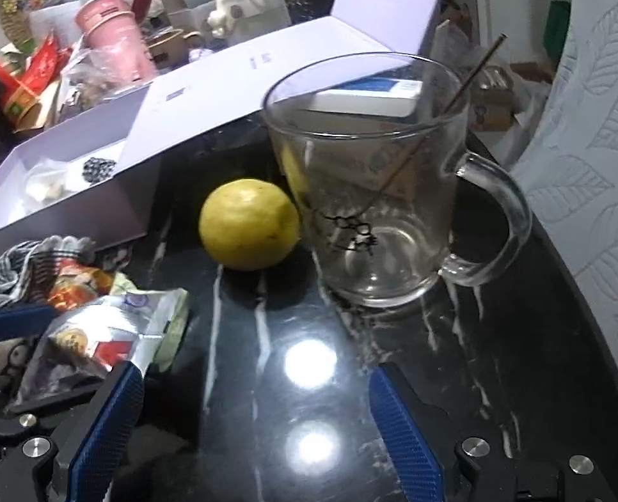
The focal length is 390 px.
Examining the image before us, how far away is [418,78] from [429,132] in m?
0.070

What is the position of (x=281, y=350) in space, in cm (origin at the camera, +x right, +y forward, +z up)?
(-1.4, 20.2, -5.2)

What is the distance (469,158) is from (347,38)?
226mm

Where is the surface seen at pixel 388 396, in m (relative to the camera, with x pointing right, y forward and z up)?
(0.023, 0.104, -0.041)

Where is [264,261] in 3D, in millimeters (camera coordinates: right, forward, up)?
(-25, 220, -6)

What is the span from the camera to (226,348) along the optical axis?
209 millimetres

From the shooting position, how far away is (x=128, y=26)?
18.27 inches

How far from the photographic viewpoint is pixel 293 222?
223 mm

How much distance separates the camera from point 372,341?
0.643 ft

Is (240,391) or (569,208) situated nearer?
(240,391)

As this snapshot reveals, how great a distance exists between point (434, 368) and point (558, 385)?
0.066 m

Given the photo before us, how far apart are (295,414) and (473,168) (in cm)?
13.3

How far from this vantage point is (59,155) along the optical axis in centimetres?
43.4

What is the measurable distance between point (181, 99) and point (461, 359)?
0.295 metres

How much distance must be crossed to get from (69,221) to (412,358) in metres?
0.265

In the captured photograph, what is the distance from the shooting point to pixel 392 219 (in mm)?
153

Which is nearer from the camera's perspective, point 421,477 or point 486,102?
point 421,477

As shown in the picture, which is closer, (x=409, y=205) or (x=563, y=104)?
(x=409, y=205)

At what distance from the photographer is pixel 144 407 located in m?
0.189

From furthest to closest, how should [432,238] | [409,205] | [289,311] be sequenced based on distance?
[289,311], [432,238], [409,205]

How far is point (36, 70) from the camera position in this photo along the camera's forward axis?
0.498 meters

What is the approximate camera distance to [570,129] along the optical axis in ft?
1.333

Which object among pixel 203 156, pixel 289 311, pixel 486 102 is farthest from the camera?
pixel 486 102
